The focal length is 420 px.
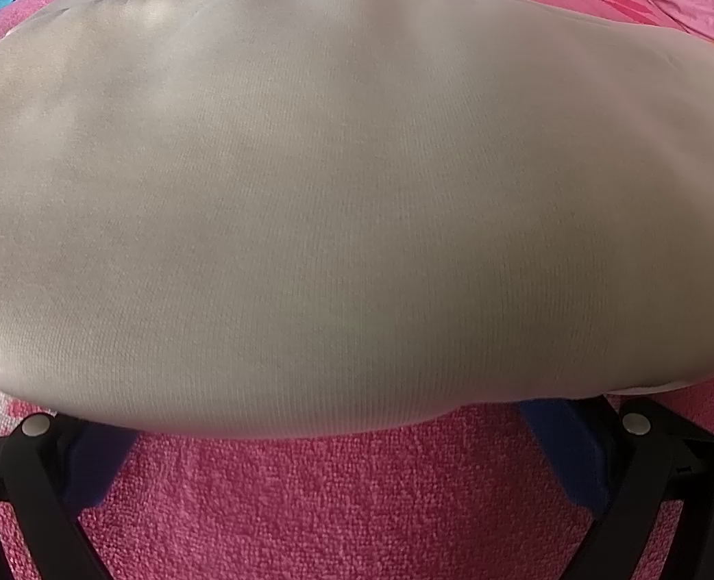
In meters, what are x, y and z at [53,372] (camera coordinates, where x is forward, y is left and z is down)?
(0.065, 0.057, 0.018)

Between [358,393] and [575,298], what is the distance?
0.142 feet

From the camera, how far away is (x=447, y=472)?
12.0 cm

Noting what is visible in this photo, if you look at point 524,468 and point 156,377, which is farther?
point 524,468

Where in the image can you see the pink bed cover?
(334, 554)

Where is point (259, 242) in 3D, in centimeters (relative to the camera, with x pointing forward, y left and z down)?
(7.5, 1.8, -0.9)

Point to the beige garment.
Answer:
(334, 198)

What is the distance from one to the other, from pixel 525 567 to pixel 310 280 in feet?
0.366

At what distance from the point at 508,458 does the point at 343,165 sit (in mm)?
103

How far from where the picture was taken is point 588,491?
0.075 meters

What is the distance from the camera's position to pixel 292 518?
0.110 meters

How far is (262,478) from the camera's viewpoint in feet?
0.377

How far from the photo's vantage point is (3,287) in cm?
6.7

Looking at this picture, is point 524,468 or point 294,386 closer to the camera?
point 294,386

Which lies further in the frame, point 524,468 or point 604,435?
point 524,468

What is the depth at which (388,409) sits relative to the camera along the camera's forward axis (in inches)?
2.80

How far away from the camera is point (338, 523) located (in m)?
0.110

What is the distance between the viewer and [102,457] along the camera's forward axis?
0.259 feet
